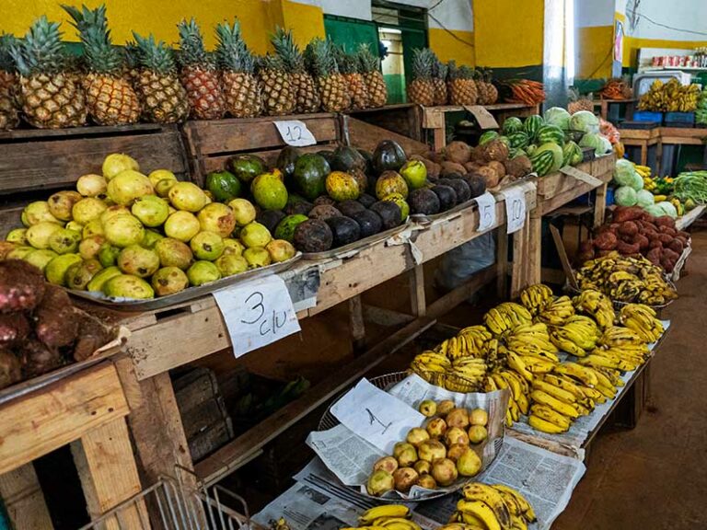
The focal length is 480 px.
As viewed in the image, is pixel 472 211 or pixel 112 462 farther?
pixel 472 211

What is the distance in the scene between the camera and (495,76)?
729cm

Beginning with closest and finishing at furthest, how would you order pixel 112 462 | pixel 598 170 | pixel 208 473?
pixel 112 462 < pixel 208 473 < pixel 598 170

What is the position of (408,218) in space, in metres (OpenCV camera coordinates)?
(0.25, -0.21, 2.20)

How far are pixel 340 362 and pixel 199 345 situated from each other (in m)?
2.50

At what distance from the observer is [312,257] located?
1757mm

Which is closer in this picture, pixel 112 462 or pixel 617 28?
pixel 112 462

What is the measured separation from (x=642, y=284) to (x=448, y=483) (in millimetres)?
2447

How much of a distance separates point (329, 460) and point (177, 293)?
0.92 meters

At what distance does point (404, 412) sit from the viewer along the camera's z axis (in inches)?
81.0

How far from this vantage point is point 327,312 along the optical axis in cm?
484

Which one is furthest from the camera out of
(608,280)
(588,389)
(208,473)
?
(608,280)

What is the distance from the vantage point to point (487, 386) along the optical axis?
223 centimetres

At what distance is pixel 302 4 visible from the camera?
203 inches

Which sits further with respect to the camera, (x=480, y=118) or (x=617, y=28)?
(x=617, y=28)

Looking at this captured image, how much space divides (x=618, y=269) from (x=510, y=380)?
190 cm

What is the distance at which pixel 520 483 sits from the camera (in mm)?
1802

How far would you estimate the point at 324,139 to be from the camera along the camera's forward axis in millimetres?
3156

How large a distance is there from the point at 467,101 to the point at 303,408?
372cm

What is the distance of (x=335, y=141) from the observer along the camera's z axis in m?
3.22

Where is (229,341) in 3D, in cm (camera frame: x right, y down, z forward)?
(-39, 24, 149)

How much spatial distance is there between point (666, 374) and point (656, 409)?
0.47 meters

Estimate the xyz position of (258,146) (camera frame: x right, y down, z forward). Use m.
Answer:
(-0.53, -0.66, 2.68)
